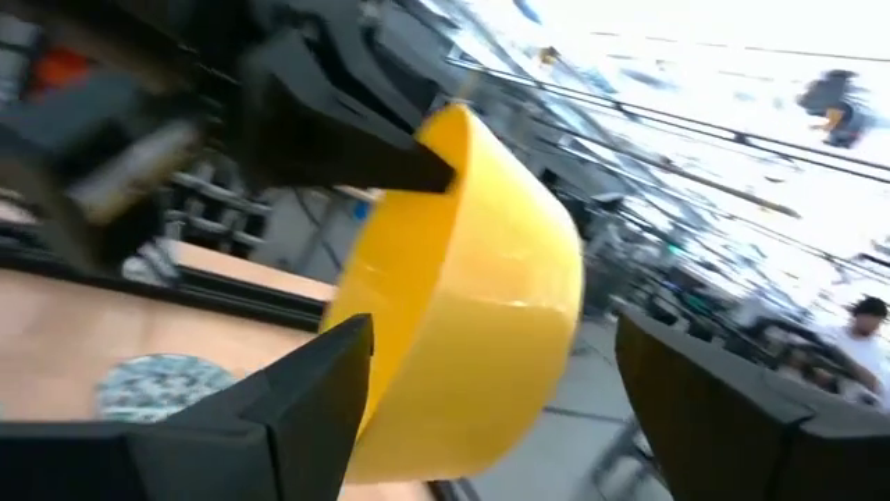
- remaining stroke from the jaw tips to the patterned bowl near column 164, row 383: 9.5 inches
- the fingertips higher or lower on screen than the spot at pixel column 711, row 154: Lower
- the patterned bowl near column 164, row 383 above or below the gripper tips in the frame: Below
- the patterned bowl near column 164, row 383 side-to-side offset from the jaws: Left: 10.6 inches
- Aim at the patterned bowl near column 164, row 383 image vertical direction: Down
